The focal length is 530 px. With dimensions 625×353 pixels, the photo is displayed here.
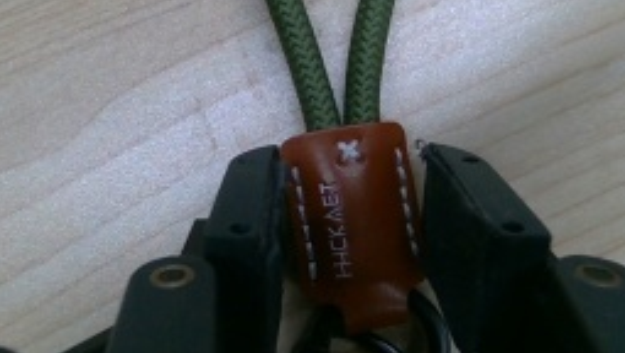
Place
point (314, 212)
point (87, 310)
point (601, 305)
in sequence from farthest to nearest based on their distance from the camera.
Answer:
point (87, 310), point (314, 212), point (601, 305)

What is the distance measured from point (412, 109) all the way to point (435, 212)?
1.26 inches

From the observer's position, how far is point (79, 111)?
11.2cm

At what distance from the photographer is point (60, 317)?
0.111 meters

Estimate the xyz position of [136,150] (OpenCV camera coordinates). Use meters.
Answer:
(-0.037, -0.006, 0.112)

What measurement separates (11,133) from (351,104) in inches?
2.90

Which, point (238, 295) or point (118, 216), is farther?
point (118, 216)

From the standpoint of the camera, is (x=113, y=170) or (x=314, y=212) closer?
(x=314, y=212)

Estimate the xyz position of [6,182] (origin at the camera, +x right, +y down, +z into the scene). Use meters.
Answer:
(-0.065, 0.001, 0.111)

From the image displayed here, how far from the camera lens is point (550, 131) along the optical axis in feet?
0.369

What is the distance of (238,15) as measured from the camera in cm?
11.2

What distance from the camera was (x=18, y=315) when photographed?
11.1 centimetres

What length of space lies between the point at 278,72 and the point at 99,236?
5.1cm

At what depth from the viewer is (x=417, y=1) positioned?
113 millimetres

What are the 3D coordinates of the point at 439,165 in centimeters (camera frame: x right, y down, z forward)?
(2.0, -0.2, 8.5)

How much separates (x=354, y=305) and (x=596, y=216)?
5.9 cm

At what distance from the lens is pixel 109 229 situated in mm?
111

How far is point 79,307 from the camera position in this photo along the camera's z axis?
0.111 m

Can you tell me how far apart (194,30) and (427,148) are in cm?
5.6

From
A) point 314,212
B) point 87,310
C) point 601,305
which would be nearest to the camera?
point 601,305

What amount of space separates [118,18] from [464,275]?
0.285 feet

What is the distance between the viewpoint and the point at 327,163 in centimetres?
8.7

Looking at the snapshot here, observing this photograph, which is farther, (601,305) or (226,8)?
(226,8)
